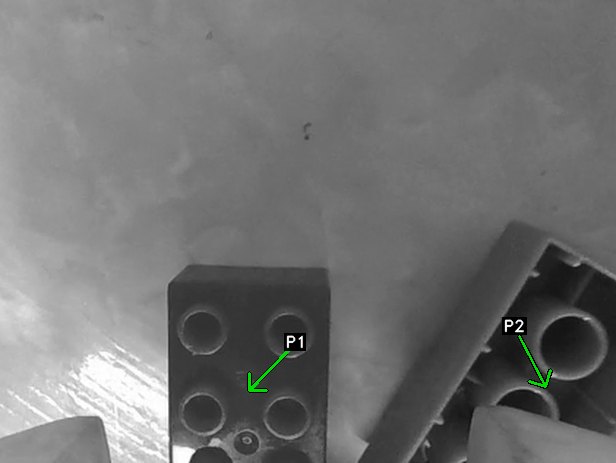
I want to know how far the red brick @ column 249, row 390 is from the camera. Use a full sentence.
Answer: The distance from the camera to the red brick @ column 249, row 390 is 109mm.
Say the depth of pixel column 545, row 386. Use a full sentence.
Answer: The distance between the camera and pixel column 545, row 386 comes out to 113mm.
